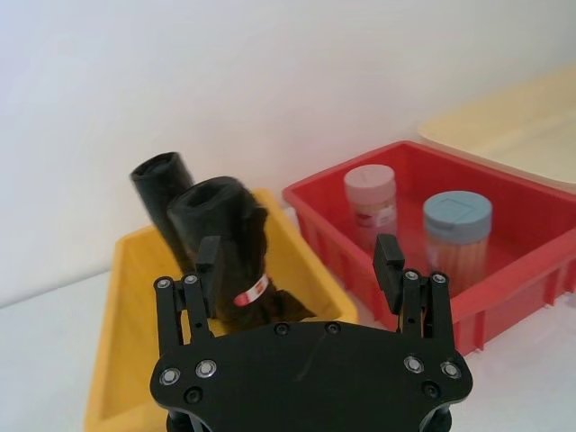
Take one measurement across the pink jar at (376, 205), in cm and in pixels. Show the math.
Real size ~ 4.3 cm
Opposite edges: (353, 209), (395, 203)
Apparent size = sqrt((395 - 353)**2 + (209 - 203)**2) = 42 px
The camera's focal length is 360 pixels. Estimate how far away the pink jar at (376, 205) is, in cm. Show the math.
Distance from the camera = focal length * real size / apparent size = 360 * 4.3 / 42 = 36.9 cm
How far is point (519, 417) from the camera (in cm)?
23.0
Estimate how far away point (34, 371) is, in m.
0.360
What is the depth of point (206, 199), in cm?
21.4
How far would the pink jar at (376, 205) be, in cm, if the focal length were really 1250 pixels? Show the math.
Distance from the camera = focal length * real size / apparent size = 1250 * 4.3 / 42 = 128.0 cm
